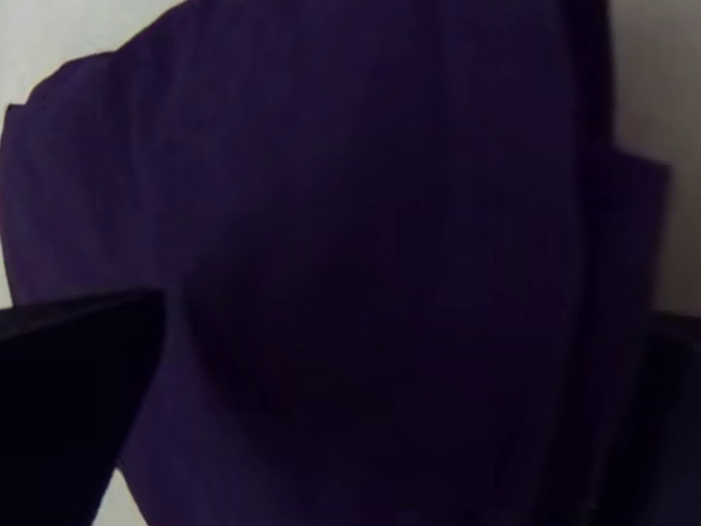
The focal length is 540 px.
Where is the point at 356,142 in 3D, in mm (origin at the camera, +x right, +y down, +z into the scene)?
(1, -20, 86)

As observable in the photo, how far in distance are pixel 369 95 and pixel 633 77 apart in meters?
0.06

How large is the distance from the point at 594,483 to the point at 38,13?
419 mm

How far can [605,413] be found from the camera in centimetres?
7.3

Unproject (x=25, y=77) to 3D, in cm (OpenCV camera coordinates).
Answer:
(-24.7, -13.0, 33.2)

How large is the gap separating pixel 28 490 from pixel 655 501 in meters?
0.09

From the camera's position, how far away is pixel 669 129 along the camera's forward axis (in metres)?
0.09

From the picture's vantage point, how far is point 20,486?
0.199 feet

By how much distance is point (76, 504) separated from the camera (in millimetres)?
75

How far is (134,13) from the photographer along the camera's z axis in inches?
8.37

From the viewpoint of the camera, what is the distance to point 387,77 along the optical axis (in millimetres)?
81

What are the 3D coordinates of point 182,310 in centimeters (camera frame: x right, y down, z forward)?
(-4.0, 1.2, 12.5)

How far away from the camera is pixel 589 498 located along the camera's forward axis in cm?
7.7

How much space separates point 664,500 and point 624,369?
0.069 feet

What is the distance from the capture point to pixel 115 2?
225 mm

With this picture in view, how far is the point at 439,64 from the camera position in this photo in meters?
0.08
